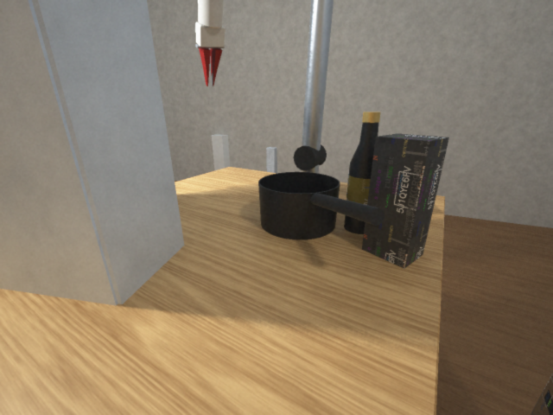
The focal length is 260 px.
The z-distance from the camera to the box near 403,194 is 15.3 inches.
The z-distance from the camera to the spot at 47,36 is 9.3 inches.
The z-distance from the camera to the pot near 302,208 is 19.0 inches.
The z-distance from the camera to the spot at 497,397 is 42.6 inches.
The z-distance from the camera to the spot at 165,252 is 17.1 inches.
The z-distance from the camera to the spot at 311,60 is 25.3 inches.
